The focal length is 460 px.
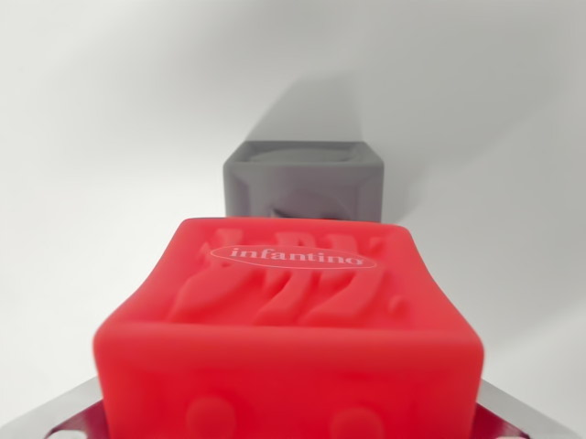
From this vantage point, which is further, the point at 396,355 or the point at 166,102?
the point at 166,102

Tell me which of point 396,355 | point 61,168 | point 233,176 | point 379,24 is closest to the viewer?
point 396,355

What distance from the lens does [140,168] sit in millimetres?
210

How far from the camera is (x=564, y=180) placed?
208 millimetres

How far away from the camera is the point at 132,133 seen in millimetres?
205

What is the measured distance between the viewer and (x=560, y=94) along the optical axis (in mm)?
197

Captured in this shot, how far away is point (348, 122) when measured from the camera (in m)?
0.202

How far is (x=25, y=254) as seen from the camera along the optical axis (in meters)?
0.223

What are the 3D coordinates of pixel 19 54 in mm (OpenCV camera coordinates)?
(-118, -70, 195)

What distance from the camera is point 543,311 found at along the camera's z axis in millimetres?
228

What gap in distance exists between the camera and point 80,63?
0.196 meters

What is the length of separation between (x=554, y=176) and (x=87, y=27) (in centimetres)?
21.0

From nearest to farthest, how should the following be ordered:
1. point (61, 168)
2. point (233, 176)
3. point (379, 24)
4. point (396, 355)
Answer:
1. point (396, 355)
2. point (233, 176)
3. point (379, 24)
4. point (61, 168)

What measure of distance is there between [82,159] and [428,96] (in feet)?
0.506

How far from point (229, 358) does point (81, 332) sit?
0.647ft

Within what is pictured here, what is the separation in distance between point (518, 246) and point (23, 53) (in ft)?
0.768

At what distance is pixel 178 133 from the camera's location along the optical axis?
0.205m

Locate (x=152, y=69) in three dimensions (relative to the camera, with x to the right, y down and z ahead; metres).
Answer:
(-0.062, -0.064, 0.197)

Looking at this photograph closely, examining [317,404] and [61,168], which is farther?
[61,168]

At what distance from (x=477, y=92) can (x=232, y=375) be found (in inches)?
6.77

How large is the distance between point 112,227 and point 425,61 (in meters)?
0.158

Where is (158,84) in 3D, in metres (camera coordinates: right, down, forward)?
(-0.060, -0.058, 0.198)

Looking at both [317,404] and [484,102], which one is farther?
[484,102]
